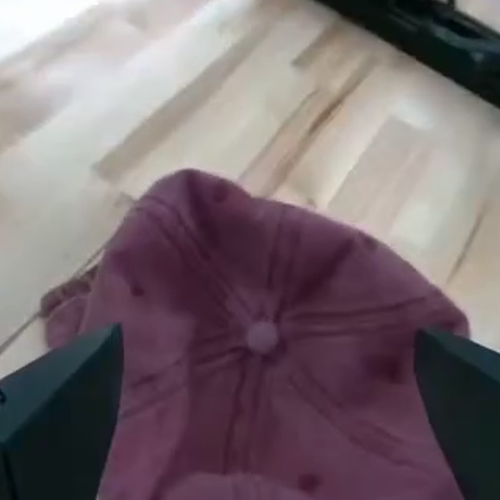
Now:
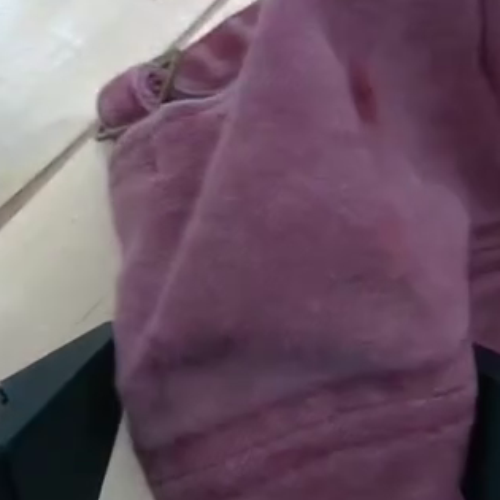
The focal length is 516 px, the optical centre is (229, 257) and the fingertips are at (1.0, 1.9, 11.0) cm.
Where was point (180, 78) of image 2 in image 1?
[76, 288]
